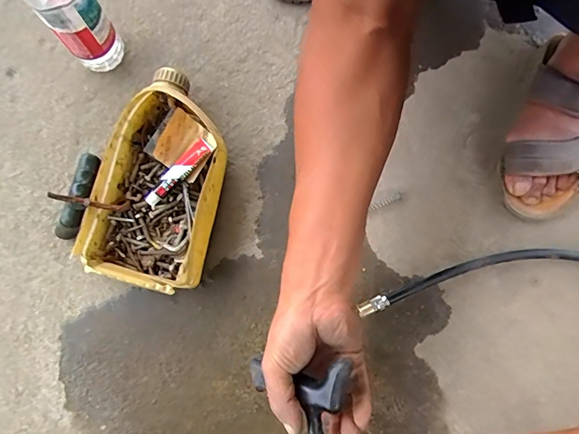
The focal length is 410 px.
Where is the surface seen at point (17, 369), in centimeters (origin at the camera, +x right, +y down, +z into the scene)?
(-30.5, 17.1, 46.0)

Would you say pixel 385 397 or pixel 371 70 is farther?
pixel 385 397

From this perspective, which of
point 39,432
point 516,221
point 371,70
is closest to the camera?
point 371,70

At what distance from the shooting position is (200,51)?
53.5cm

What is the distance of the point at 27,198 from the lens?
1.622ft

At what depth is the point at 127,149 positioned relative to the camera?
495mm

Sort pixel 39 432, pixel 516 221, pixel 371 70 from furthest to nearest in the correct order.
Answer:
pixel 516 221 → pixel 39 432 → pixel 371 70

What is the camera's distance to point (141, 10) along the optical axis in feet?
1.72

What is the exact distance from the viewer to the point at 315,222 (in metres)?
0.35

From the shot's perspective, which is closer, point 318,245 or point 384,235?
point 318,245

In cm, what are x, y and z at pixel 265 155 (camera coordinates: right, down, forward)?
(-3.0, -7.8, 52.1)

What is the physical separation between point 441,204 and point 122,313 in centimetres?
40.6

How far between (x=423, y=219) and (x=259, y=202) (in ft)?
0.67

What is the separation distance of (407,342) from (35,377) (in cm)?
42.4

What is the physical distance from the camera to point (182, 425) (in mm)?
453

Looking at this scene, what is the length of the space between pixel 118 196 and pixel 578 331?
56.5 cm

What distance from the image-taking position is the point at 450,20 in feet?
1.85

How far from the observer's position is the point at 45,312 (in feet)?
1.55

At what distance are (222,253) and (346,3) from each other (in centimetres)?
30.2

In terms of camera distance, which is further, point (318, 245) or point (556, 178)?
point (556, 178)

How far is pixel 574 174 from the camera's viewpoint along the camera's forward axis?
0.49 metres

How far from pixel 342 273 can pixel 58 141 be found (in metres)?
0.39

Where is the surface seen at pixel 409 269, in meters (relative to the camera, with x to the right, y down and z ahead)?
(0.145, 0.063, 0.495)
